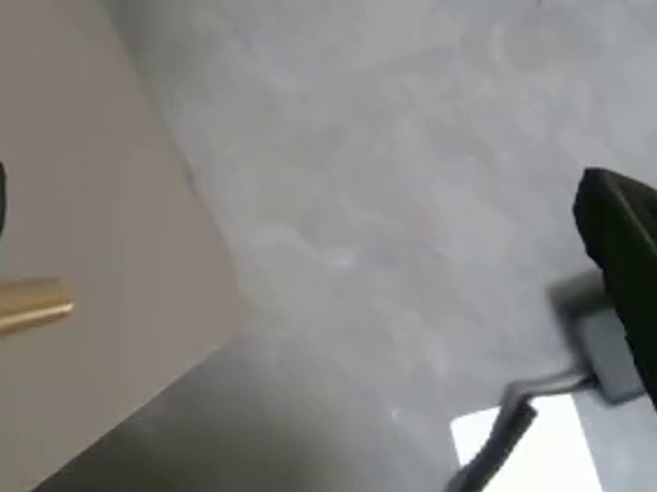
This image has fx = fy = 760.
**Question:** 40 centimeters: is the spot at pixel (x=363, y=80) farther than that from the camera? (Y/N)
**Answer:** Y.

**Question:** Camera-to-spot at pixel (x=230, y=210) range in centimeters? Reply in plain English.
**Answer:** 77.0 centimeters.

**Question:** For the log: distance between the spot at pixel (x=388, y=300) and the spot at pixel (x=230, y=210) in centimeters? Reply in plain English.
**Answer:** The distance is about 18.2 centimeters.

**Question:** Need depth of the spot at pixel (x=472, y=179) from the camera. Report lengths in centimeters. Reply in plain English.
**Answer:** The spot at pixel (x=472, y=179) sits about 77.5 centimeters away.

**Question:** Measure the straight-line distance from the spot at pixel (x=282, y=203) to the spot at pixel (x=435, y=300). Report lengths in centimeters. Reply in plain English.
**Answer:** Straight line: 17.9 centimeters.

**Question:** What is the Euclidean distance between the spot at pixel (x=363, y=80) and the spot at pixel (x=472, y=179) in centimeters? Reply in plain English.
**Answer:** They're about 14.8 centimeters apart.

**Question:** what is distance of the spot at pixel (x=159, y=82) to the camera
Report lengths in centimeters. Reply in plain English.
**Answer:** Estimated at 77.2 centimeters.

